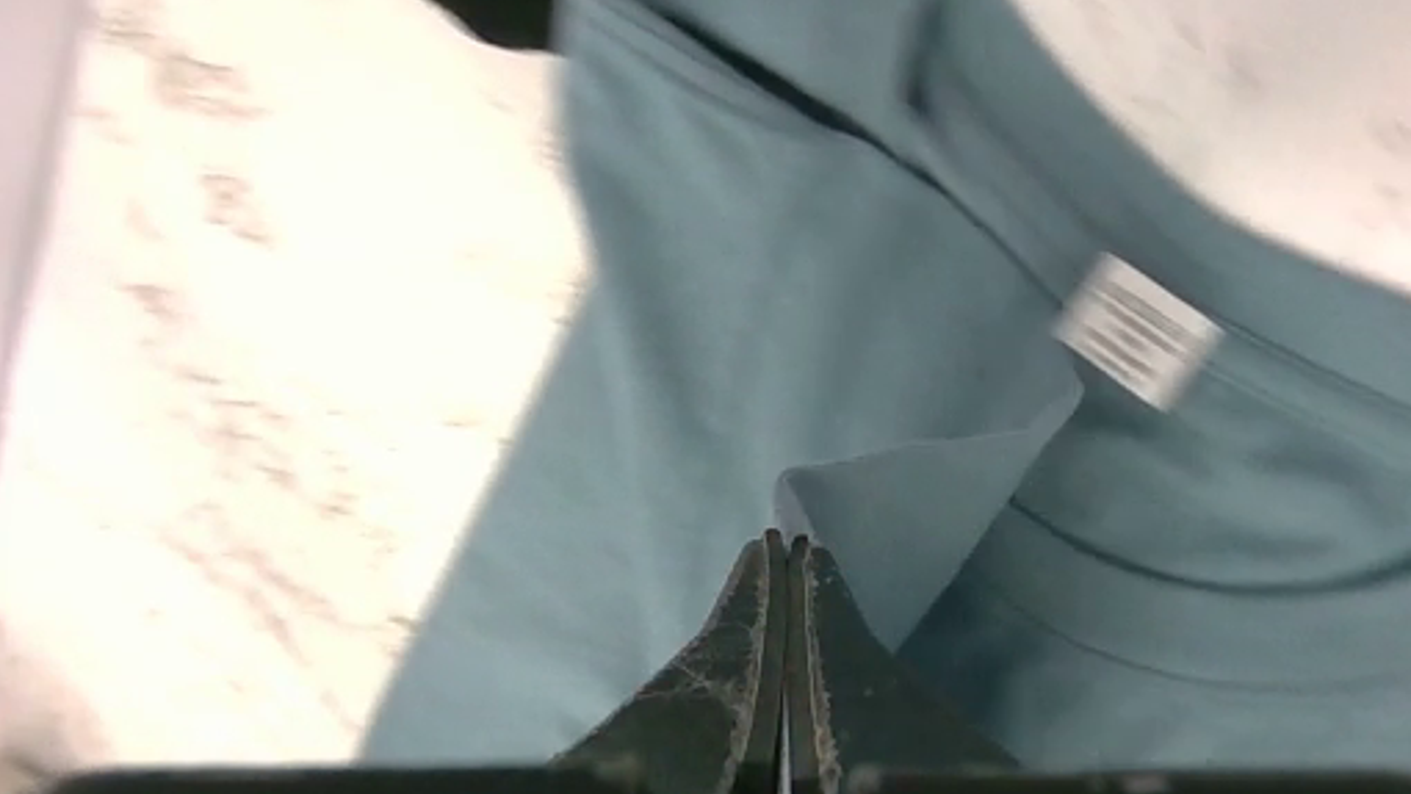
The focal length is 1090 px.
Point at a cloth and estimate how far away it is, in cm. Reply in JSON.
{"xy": [1395, 540], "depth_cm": 21.3}
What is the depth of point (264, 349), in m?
0.417
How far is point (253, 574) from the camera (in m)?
0.462
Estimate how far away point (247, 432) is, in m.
0.438
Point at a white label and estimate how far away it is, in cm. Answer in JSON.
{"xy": [1149, 338], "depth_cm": 21.6}
